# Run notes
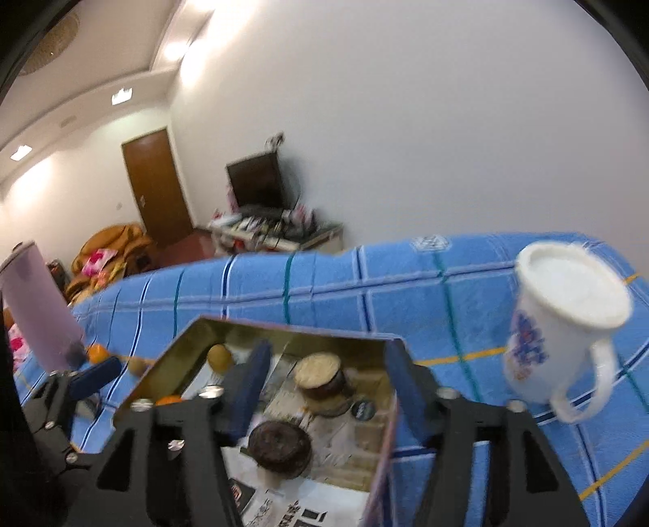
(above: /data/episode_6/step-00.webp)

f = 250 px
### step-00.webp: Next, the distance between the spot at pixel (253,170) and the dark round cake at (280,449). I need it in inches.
75.5

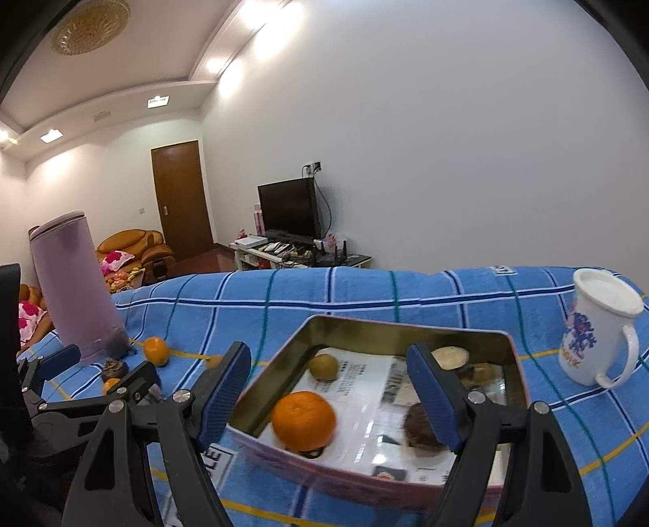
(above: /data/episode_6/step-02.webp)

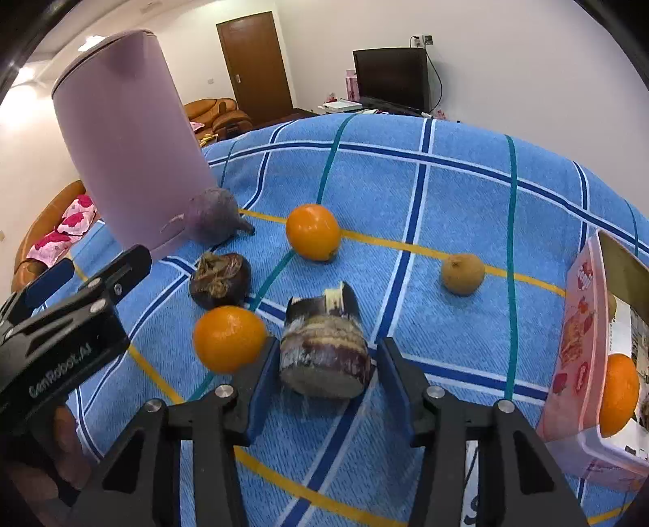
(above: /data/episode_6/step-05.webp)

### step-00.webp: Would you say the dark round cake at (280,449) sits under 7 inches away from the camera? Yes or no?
Yes.

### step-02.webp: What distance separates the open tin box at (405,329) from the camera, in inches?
8.7

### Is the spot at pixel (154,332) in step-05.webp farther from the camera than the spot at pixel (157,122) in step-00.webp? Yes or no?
No.

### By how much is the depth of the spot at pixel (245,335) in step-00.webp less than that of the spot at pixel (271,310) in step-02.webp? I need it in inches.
3.2

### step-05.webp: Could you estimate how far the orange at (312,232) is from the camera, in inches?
6.2

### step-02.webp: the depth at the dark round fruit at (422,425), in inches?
5.5

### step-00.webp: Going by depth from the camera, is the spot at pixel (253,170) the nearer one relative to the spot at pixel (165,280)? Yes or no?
No.

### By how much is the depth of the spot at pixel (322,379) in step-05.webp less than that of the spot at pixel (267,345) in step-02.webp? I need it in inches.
7.3

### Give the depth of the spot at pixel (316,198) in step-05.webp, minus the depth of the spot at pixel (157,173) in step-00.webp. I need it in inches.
-120.5

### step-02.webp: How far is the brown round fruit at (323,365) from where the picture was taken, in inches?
8.6

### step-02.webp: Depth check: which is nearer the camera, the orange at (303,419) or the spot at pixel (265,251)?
orange at (303,419)

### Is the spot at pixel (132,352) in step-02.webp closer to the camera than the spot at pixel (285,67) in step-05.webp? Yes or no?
Yes.

